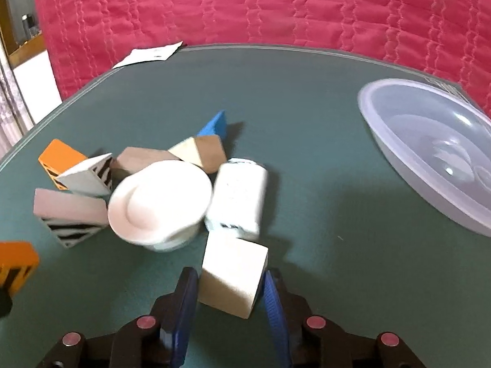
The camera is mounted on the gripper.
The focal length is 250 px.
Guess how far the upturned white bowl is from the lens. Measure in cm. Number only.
14.4

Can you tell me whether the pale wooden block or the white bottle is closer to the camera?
pale wooden block

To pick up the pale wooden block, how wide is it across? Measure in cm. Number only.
3.0

